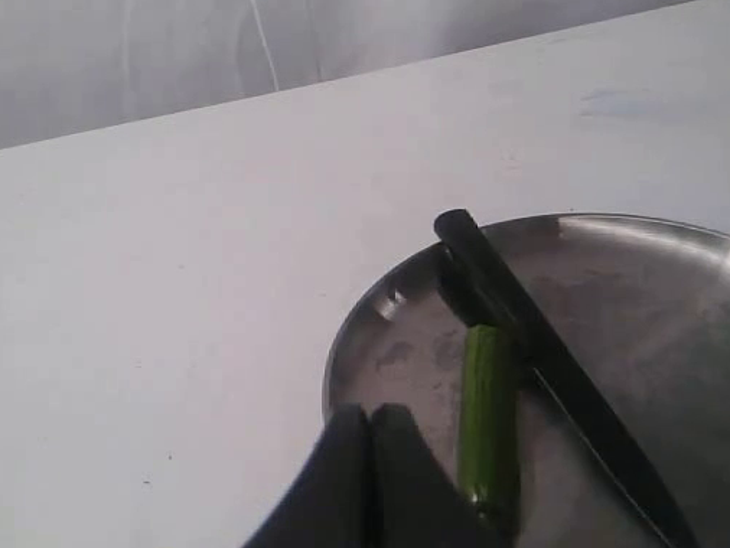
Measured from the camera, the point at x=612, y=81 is 23.0 in away.
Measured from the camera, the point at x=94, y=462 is 12.5 in away.
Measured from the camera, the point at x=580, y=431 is 11.6 in away.
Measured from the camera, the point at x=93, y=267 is 18.1 in away.
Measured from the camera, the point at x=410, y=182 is 19.6 in away.
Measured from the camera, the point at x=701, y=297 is 13.9 in away.
